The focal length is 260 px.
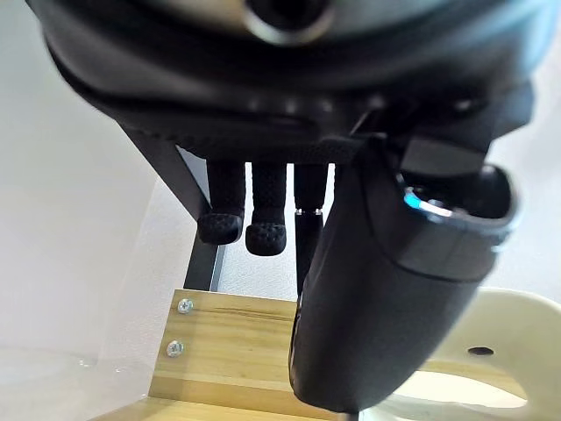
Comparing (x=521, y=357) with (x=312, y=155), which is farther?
(x=521, y=357)

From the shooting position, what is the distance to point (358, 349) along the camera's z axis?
0.063 meters

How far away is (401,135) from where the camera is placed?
1.94 inches

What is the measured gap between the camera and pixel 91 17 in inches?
1.50

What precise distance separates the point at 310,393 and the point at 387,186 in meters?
0.075

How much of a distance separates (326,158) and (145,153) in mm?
74

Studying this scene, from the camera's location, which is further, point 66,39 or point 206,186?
point 206,186

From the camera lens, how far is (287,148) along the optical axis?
7.0 centimetres

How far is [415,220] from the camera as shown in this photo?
0.044 m

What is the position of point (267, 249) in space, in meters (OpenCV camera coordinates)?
(-0.011, 0.012, 0.123)

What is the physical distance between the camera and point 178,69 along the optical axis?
48 mm

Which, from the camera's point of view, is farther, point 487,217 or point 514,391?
point 514,391

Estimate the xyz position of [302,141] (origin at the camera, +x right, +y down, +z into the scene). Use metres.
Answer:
(0.003, -0.020, 0.061)

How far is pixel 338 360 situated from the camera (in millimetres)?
68

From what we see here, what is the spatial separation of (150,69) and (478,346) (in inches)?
9.54

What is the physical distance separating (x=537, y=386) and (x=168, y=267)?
474 mm

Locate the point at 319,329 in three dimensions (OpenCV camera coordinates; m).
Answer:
(0.007, 0.028, 0.069)

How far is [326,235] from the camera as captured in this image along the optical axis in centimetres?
6.4

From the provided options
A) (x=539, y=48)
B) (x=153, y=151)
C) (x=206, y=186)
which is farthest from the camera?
(x=206, y=186)

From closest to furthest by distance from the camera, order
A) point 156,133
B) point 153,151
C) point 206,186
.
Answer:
point 156,133 < point 153,151 < point 206,186

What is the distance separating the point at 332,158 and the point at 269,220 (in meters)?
0.061

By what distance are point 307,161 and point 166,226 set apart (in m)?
0.467

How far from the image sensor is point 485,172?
4.9 centimetres
